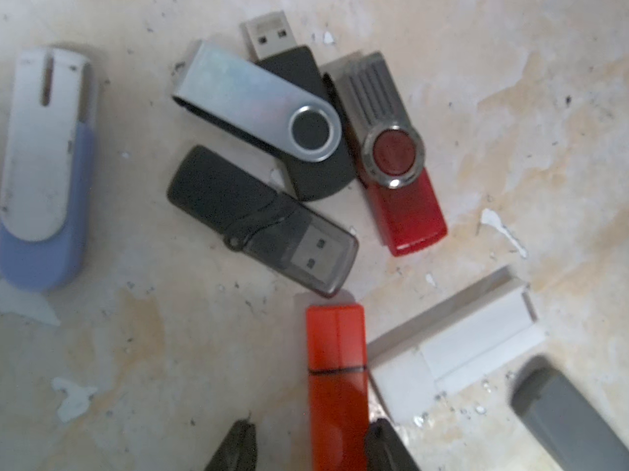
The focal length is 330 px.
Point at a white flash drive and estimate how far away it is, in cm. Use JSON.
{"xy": [457, 350], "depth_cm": 9.8}
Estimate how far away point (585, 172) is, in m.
0.107
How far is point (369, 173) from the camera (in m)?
0.093
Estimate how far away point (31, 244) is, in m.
0.084
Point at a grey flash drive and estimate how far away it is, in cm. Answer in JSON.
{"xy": [586, 447], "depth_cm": 10.1}
